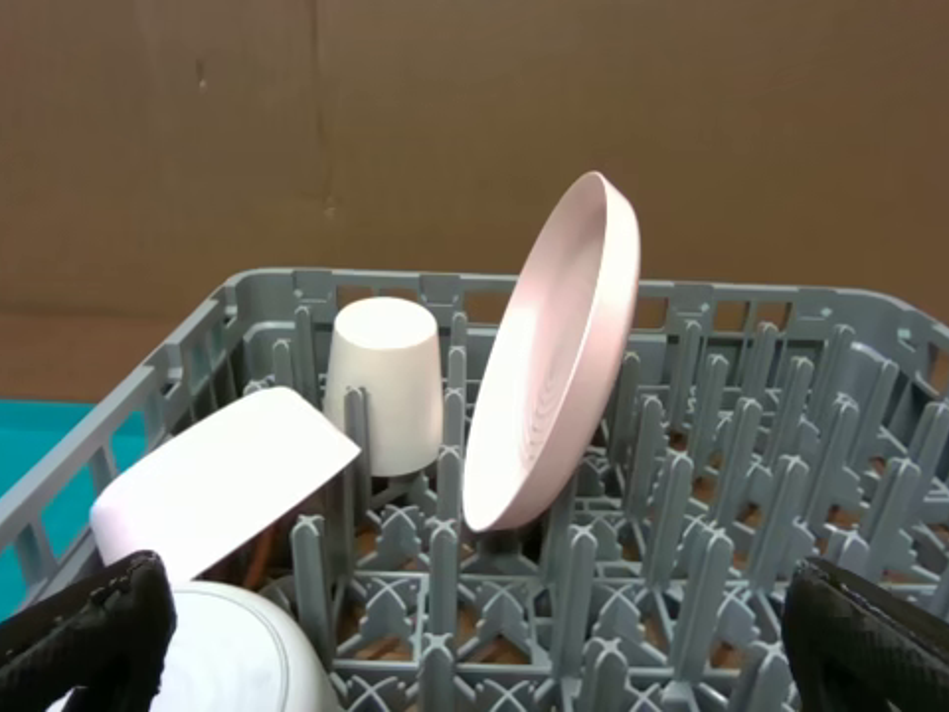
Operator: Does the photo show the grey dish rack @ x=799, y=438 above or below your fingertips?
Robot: Above.
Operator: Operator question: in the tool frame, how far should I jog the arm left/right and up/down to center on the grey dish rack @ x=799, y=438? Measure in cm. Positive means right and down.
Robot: +20.9, +15.1
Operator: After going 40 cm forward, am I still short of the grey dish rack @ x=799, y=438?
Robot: No.
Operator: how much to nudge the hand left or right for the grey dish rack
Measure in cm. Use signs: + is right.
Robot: +20.9
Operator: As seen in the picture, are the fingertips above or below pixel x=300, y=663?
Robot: Above.
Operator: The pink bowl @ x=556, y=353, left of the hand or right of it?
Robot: right
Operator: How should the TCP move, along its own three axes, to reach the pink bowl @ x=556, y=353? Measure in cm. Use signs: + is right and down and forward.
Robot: +4.4, +7.7, +25.4
